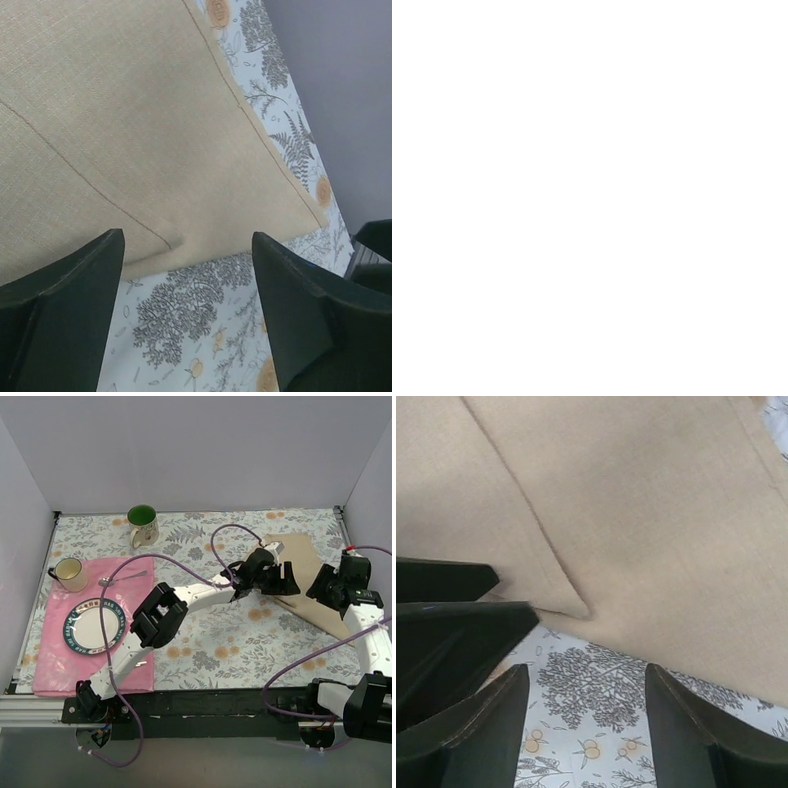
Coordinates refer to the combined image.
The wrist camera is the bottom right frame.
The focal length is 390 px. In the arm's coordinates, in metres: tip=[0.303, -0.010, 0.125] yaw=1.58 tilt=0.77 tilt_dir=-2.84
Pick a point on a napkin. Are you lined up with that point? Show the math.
Napkin: pixel (668, 511)
Spot straight below the gripper: (634, 628)
Error right in the picture ~ 0.021 m
Error up in the picture ~ 0.075 m
Picture right, in the arm's axes = (cos(yaw), sin(yaw)) = (cos(1.58), sin(1.58)) = (-0.009, 1.000)
Picture up, in the arm's axes = (-sin(yaw), cos(yaw)) = (-1.000, -0.009)
Move = error right * picture right + error up * picture up = 0.021 * (-0.009, 1.000) + 0.075 * (-1.000, -0.009) = (-0.075, 0.020) m
New position = tip + move = (0.303, -0.010) + (-0.075, 0.020) = (0.228, 0.010) m
Distance to move = sqrt((-0.075)**2 + 0.020**2) = 0.078 m
Lined up (within 0.02 m)? 0.078 >= 0.02, so no
